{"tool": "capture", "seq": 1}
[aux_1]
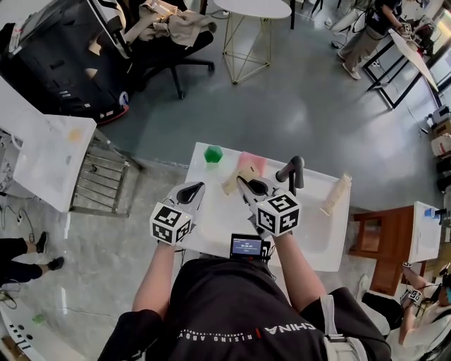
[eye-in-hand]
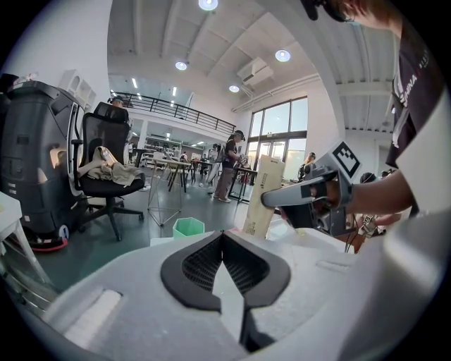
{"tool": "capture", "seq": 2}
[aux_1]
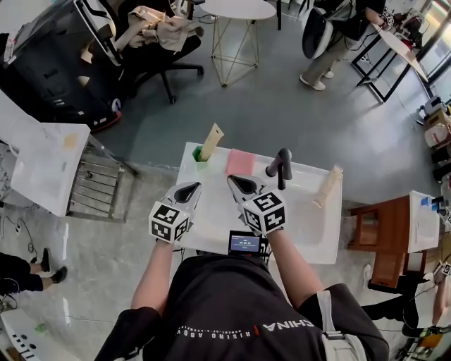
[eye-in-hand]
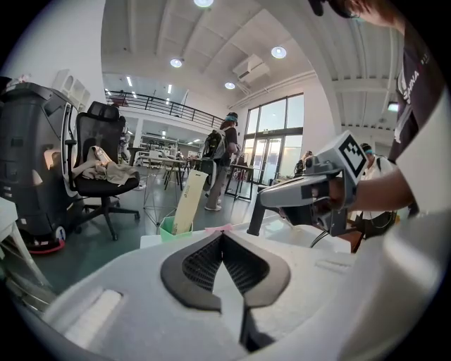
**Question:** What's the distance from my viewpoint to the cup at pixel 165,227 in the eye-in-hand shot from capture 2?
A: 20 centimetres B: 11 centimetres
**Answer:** A

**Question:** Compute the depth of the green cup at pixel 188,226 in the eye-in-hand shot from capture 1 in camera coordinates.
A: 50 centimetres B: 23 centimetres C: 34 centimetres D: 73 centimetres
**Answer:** B

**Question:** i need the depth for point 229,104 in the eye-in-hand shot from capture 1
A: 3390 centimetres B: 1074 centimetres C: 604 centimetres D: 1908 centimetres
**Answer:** C

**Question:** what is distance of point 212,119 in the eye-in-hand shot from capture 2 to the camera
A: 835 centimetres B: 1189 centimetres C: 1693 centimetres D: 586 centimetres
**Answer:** D

